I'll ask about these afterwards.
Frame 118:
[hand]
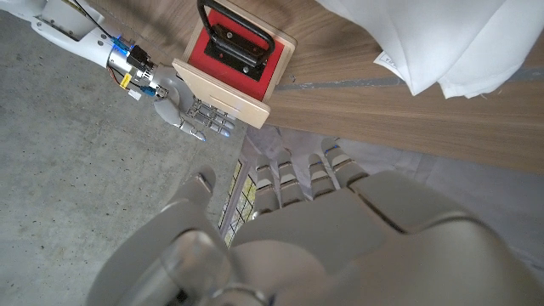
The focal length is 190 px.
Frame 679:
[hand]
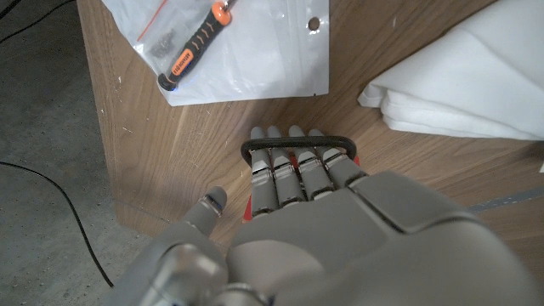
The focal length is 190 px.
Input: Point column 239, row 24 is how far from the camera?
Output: 148 mm.
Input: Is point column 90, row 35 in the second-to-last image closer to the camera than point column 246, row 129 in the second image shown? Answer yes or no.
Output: No.
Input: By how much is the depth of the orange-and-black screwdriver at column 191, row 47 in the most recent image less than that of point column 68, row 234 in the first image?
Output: 551 mm.
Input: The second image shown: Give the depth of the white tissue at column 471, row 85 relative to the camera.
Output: 123 mm.
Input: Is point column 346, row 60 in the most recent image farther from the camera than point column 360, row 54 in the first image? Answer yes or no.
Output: No.
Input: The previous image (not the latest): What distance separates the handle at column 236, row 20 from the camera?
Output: 216 mm.
